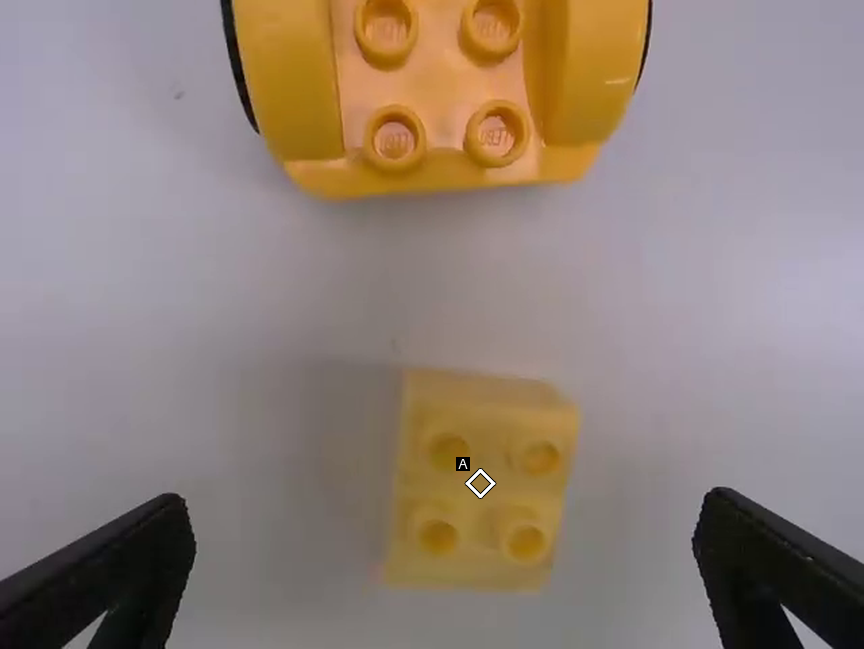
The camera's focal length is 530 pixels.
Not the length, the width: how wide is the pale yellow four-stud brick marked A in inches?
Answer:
1.2 in
